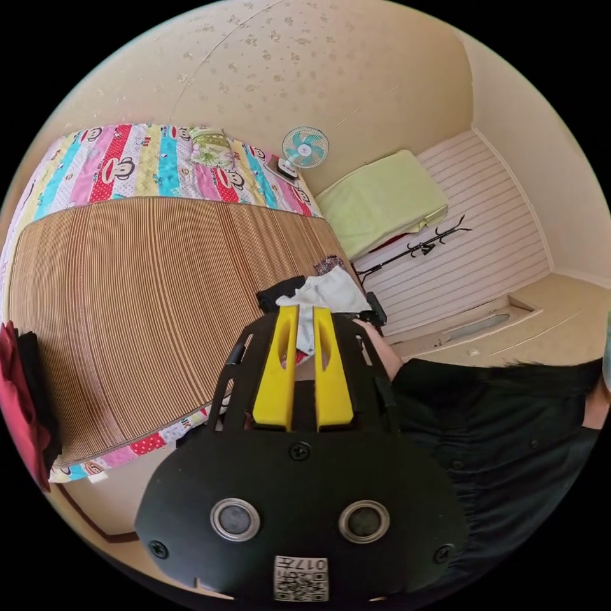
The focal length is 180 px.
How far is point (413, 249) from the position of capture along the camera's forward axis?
1895 millimetres

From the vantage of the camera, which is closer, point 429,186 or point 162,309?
point 162,309

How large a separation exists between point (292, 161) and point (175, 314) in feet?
4.42

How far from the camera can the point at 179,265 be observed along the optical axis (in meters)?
0.51

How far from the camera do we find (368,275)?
2337 millimetres

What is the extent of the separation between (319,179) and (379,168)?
2.356 ft

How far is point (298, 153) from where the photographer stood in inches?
39.69

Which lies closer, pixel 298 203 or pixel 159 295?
pixel 159 295

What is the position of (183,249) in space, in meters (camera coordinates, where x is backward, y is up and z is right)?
(-0.527, 0.222, -0.441)

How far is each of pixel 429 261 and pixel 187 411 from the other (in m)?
2.52

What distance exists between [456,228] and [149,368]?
275.7cm

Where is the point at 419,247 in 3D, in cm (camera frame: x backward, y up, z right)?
(-184.2, 77.7, 135.4)

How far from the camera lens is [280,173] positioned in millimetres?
1137

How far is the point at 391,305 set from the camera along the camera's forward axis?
230.7cm

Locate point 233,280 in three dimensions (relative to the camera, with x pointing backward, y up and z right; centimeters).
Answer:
(-64.1, 12.1, -28.1)

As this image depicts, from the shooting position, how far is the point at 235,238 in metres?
0.70

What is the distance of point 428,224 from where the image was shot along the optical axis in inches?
66.60

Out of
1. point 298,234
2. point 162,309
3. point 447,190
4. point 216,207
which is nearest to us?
point 162,309

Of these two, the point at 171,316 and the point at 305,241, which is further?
the point at 305,241

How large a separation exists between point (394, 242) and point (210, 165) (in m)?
2.11

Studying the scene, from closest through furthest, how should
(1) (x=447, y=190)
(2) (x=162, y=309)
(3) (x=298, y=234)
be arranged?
1. (2) (x=162, y=309)
2. (3) (x=298, y=234)
3. (1) (x=447, y=190)

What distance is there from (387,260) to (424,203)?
86.3 cm

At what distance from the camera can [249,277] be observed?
699 mm
